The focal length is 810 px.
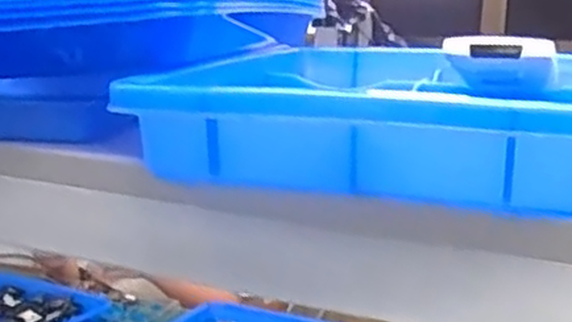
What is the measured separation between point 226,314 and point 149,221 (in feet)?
2.75

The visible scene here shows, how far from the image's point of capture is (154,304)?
125.4 centimetres

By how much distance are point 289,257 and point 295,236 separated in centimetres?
1.2

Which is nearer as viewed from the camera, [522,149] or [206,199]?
[522,149]

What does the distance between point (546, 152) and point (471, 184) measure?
0.03m

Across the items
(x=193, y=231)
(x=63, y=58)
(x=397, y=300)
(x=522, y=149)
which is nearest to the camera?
(x=522, y=149)

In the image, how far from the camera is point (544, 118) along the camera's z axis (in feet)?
0.97

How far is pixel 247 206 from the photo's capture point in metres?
0.36

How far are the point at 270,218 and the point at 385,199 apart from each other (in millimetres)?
53

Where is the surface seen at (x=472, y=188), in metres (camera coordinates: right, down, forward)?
(0.071, 0.010, 0.317)

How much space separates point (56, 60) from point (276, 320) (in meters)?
0.78

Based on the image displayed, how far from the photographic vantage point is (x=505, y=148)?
0.31 m

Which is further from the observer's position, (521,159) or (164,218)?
(164,218)

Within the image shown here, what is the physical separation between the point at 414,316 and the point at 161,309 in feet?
3.12

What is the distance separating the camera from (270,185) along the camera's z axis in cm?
34.9

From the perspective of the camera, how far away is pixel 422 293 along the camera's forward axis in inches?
13.34

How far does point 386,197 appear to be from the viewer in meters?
0.33

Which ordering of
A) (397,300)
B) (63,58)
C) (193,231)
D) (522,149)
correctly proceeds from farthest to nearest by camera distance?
(63,58)
(193,231)
(397,300)
(522,149)

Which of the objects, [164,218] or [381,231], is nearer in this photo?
[381,231]

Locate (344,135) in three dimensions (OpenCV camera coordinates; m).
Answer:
(0.023, -0.010, 0.326)

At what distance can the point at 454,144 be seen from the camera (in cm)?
31.3

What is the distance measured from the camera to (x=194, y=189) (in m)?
0.36

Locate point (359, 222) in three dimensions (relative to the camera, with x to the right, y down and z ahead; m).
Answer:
(0.030, 0.026, 0.340)
